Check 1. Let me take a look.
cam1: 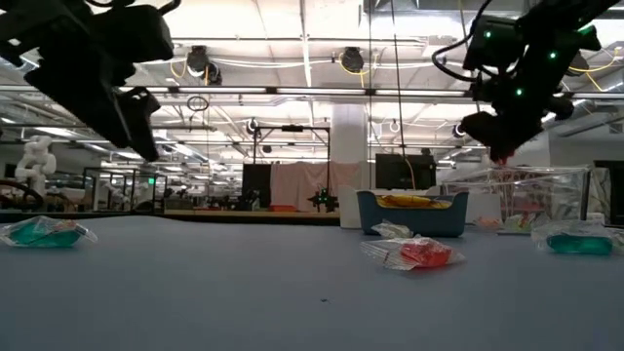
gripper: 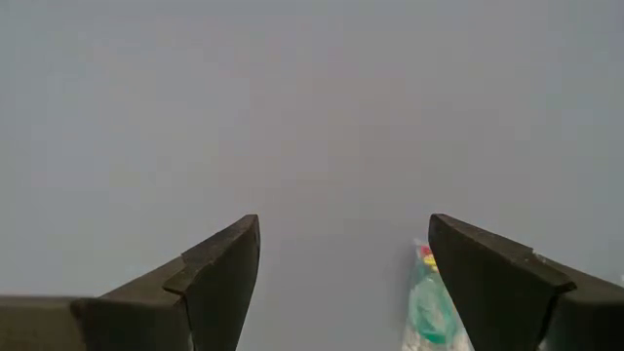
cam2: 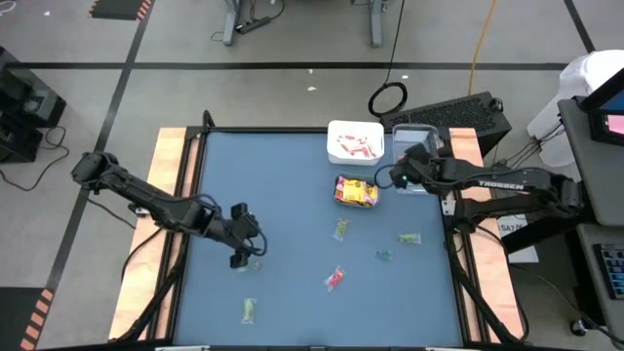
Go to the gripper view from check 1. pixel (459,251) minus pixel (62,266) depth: -9 cm
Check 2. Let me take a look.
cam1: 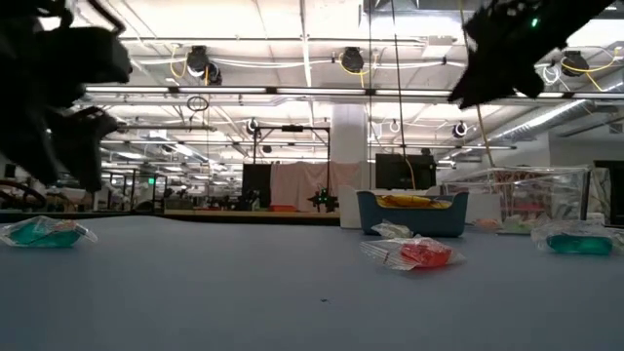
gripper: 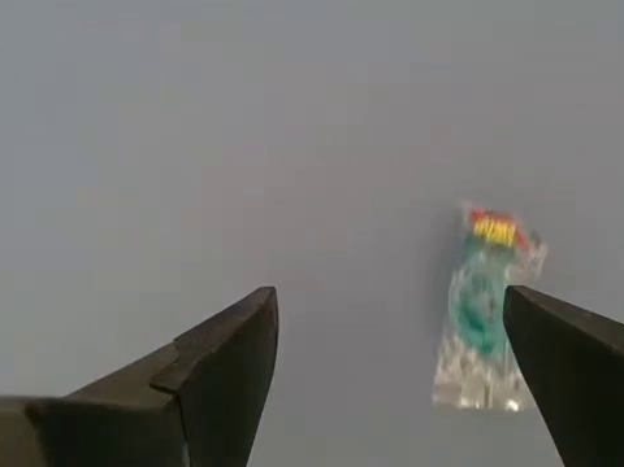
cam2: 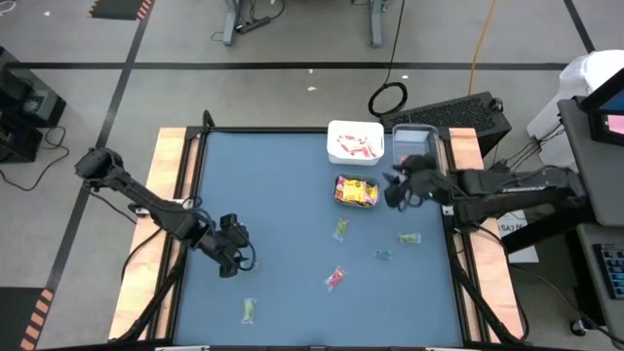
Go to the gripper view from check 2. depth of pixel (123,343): 16 cm
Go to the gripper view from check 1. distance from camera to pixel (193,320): 6 cm
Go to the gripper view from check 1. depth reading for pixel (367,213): 19 cm
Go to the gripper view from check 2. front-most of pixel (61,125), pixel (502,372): pixel (502,372)
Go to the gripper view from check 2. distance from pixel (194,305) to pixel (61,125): 9 cm
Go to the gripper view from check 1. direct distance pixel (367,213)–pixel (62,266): 18 cm
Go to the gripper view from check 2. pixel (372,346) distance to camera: 15 cm
